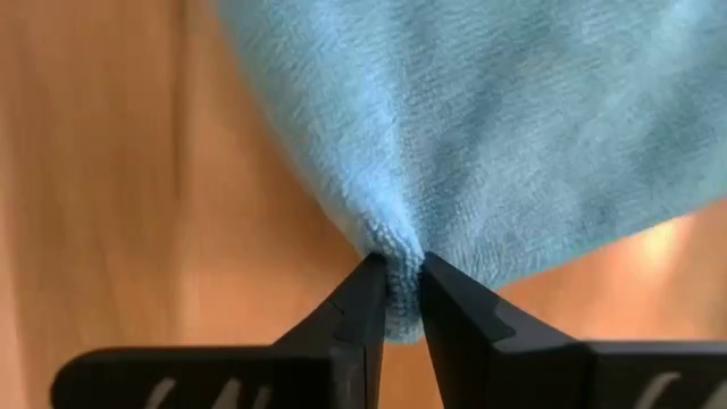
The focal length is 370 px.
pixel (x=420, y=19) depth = 3.7 in.
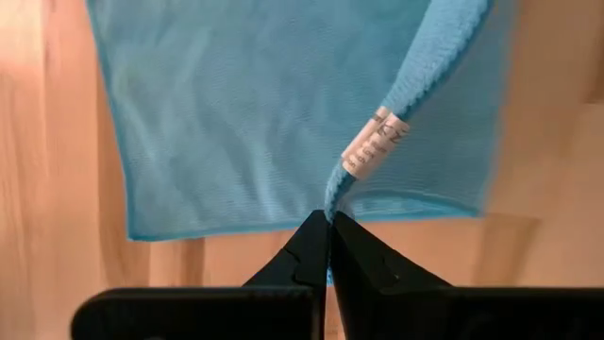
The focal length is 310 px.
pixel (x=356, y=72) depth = 7.3 in.
